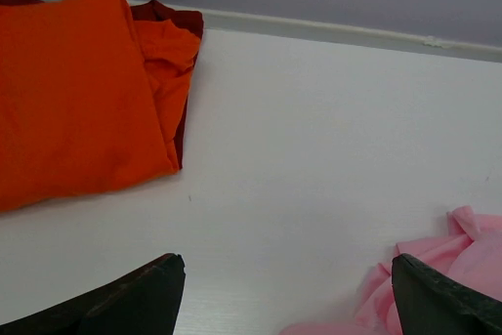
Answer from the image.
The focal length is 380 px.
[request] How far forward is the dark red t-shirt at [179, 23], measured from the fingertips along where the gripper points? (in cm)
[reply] about 37.8 centimeters
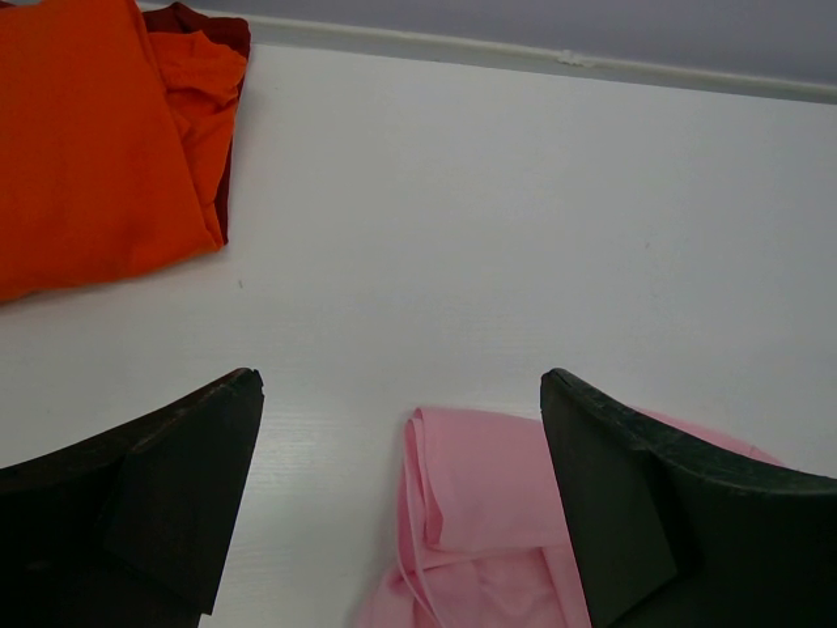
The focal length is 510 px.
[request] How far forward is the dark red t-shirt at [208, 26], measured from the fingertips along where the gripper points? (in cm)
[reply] about 37.9 centimeters
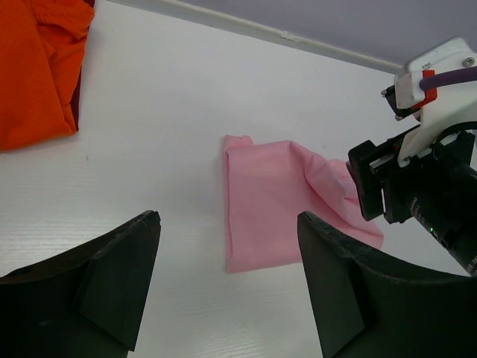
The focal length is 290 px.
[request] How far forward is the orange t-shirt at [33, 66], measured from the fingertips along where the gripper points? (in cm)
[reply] about 21.0 centimeters
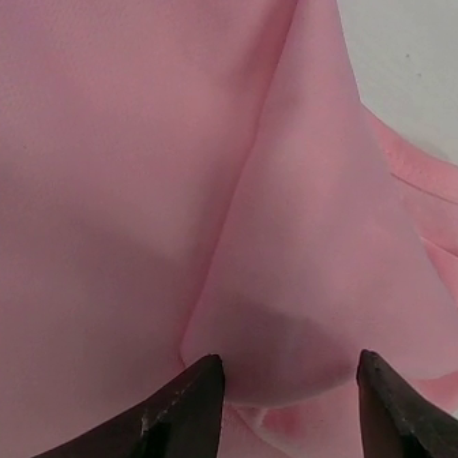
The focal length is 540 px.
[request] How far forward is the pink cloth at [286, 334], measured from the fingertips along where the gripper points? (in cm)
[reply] about 2.7 centimeters
